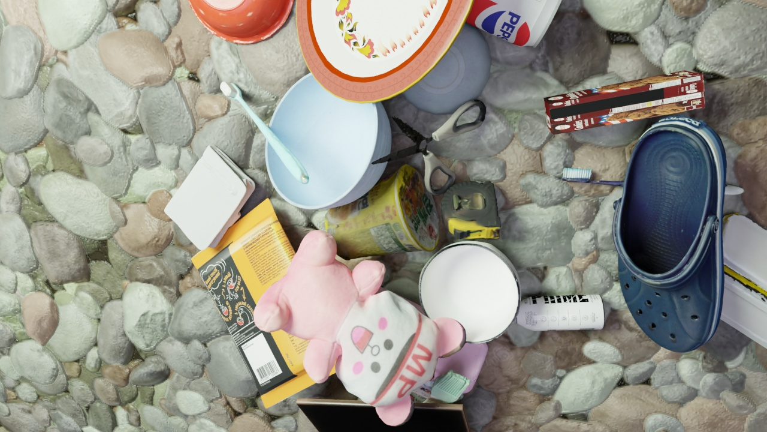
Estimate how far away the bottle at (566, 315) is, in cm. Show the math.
Edges: (517, 314), (605, 313)
True size ≈ 10.4 cm
Size in the image = √((605 − 517)² + (314 − 313)²) = 88 px
Focal length ≈ 550 px
Distance from the camera = focal length × true size ÷ size in the image = 550 × 10.4 ÷ 88 = 65.0 cm
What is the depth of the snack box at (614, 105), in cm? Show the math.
Edges: (546, 117), (704, 87)
True size ≈ 16.3 cm
Size in the image = √((704 − 546)² + (117 − 87)²) = 161 px
Distance from the camera = focal length × true size ÷ size in the image = 550 × 16.3 ÷ 161 = 55.7 cm
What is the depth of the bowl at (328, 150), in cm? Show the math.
Edges: (310, 73), (310, 210)
True size ≈ 14.9 cm
Size in the image = 210 − 73 = 137 px
Distance from the camera = focal length × true size ÷ size in the image = 550 × 14.9 ÷ 137 = 59.8 cm
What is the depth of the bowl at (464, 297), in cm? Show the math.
Edges: (472, 241), (472, 343)
True size ≈ 11.9 cm
Size in the image = 343 − 241 = 102 px
Distance from the camera = focal length × true size ÷ size in the image = 550 × 11.9 ÷ 102 = 64.2 cm
